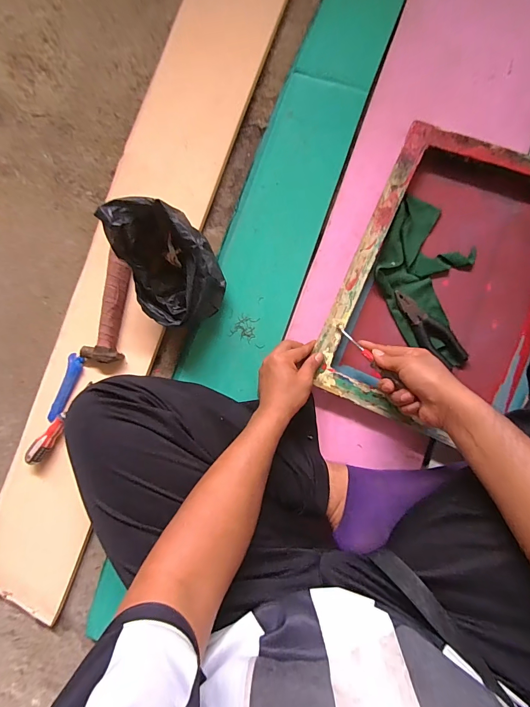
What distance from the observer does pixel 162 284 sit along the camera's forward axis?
587 mm

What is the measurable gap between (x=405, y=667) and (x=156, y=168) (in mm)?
745

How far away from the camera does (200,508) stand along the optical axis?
1.321 feet

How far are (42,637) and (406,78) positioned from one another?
118.2cm

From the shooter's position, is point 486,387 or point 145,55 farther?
point 145,55

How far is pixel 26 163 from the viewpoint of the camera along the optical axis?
682mm

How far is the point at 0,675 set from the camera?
64.5 cm

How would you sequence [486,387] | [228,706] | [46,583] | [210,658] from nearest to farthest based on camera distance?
[228,706]
[210,658]
[486,387]
[46,583]

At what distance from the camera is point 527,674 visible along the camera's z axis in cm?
37.6

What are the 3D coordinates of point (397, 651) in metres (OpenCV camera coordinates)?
(0.114, 0.258, 0.316)

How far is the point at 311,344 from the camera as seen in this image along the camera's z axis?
1.863 ft

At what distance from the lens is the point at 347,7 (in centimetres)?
59.8

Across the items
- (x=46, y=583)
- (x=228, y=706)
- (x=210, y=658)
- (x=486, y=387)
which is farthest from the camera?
(x=46, y=583)

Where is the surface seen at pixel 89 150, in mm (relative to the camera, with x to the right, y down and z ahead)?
(-352, -409, 670)

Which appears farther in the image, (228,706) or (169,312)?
(169,312)

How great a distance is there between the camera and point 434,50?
0.578 metres

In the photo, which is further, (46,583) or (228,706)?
(46,583)

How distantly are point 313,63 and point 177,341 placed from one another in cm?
55.4

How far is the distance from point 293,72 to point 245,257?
34.6 cm

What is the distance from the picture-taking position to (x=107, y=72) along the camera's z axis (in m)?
0.661

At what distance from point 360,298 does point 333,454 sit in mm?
259

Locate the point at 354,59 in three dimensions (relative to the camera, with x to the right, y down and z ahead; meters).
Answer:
(0.159, -0.523, 0.598)

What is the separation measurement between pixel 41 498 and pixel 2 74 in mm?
856
